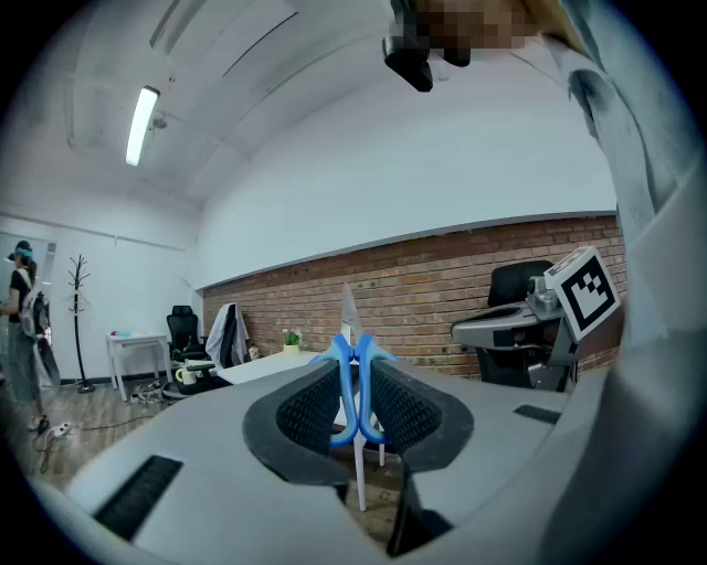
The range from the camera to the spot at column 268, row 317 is 150.8 centimetres.
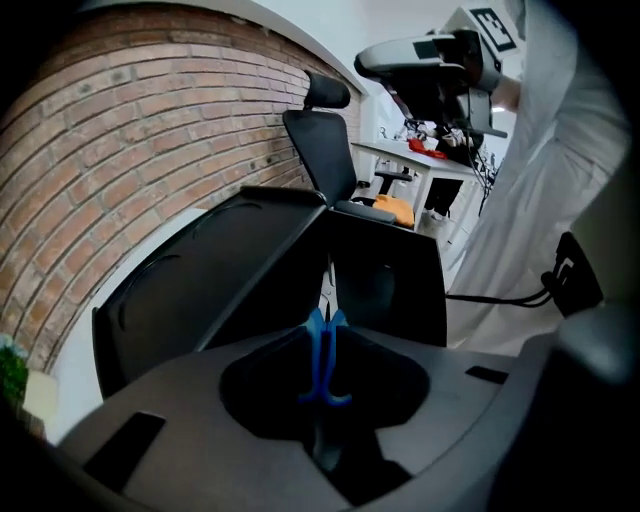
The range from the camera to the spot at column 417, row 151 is 103.2 centimetres.
